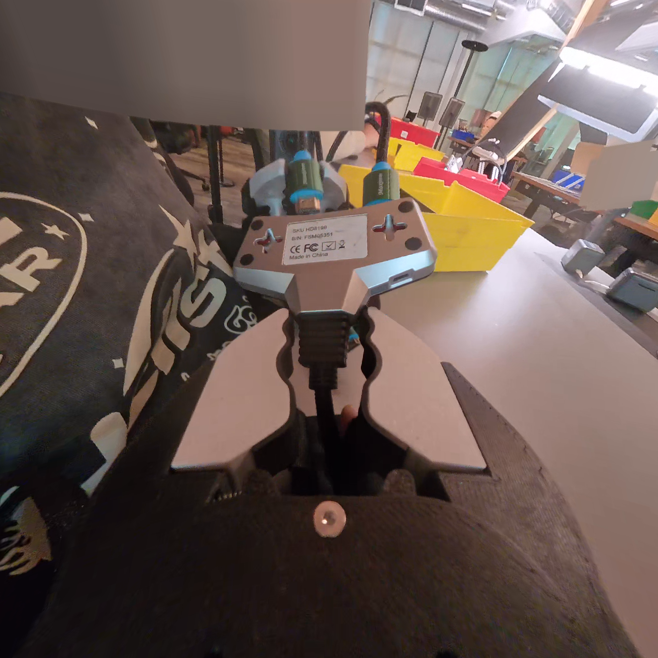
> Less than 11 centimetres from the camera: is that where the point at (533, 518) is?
yes
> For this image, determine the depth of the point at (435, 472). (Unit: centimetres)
About 6.2 centimetres.
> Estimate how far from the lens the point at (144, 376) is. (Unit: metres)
Looks like 0.210 metres.
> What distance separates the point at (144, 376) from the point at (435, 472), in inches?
I'd say 8.7 inches.
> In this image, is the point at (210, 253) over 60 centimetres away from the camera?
no
